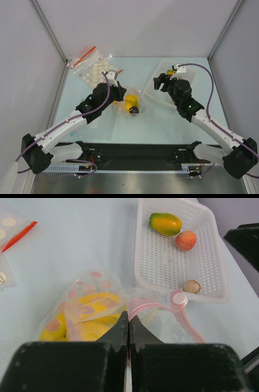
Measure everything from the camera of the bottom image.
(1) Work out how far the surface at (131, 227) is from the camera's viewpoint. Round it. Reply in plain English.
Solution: Somewhere near 52 cm.
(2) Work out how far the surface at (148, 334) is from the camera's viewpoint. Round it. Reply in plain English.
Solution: Somewhere near 9 cm.
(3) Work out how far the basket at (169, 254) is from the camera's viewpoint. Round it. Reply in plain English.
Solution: Somewhere near 53 cm.
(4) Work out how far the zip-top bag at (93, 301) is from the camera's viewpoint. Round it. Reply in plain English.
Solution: Somewhere near 34 cm.
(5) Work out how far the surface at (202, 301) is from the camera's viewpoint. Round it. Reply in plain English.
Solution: Somewhere near 39 cm.
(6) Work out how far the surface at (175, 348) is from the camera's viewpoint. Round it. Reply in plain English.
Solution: Somewhere near 3 cm.
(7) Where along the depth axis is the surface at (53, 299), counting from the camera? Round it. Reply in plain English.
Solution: The camera is 36 cm from the surface at (53, 299).
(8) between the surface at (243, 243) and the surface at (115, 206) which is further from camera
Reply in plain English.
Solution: Probably the surface at (115, 206).
